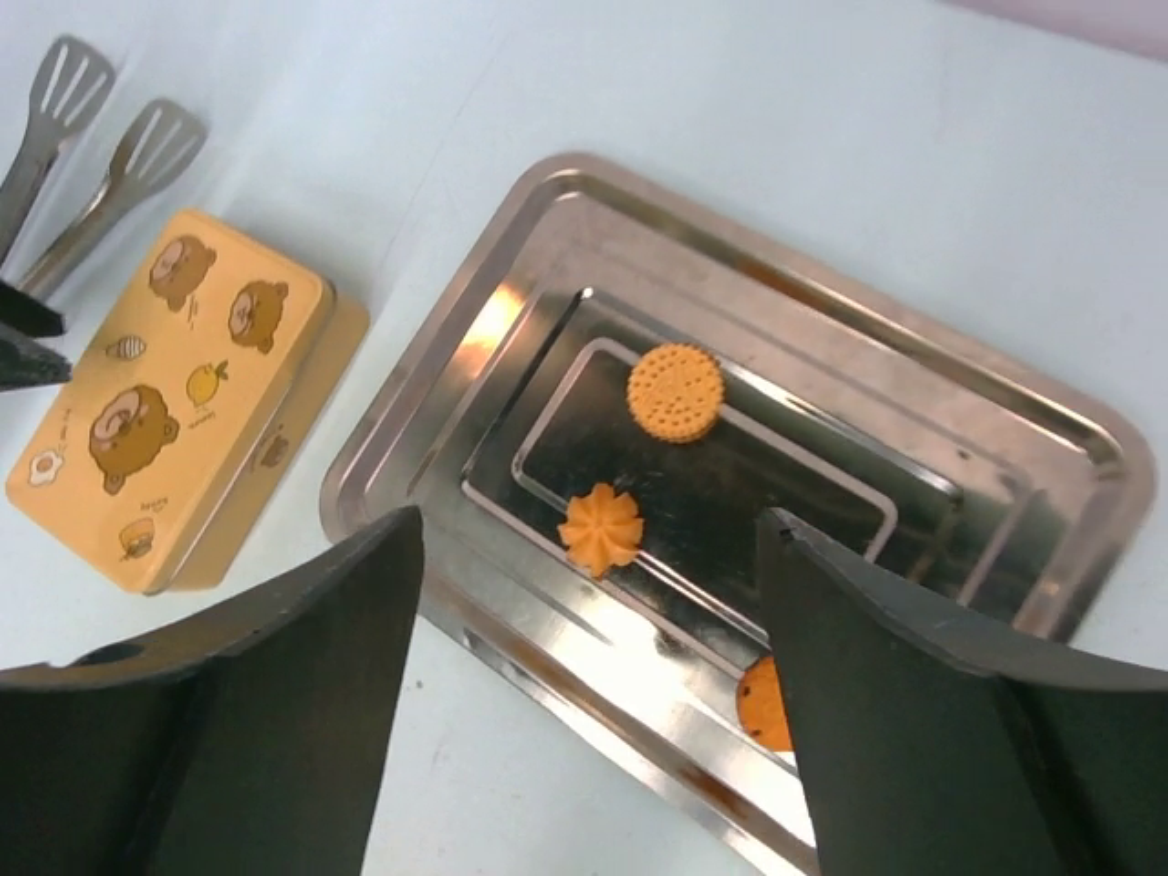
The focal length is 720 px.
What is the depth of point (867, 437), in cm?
34.6
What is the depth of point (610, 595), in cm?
36.0
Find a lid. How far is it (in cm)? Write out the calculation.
Location: (132, 460)
Edges: (77, 551), (261, 246)
Span in pixels = √((261 - 77)² + (551 - 246)²) = 356 px
Physical span ≈ 18.7 cm
Distance from the camera = focal length · physical span / span in pixels = 720 · 18.7 / 356 = 37.8 cm
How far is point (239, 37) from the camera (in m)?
0.48
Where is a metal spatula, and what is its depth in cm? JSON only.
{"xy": [75, 77], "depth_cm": 49.1}
